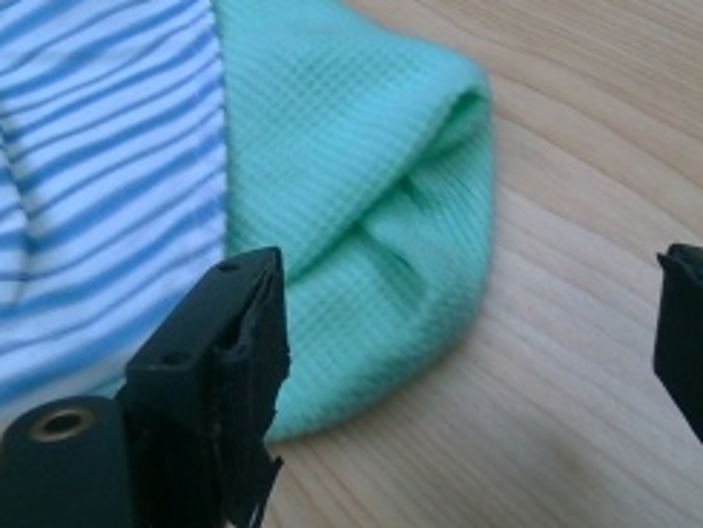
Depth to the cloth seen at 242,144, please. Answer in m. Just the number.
0.15
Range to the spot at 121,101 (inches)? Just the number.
6
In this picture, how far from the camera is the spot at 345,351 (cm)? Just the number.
13
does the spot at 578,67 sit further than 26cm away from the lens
no
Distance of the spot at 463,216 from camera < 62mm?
no
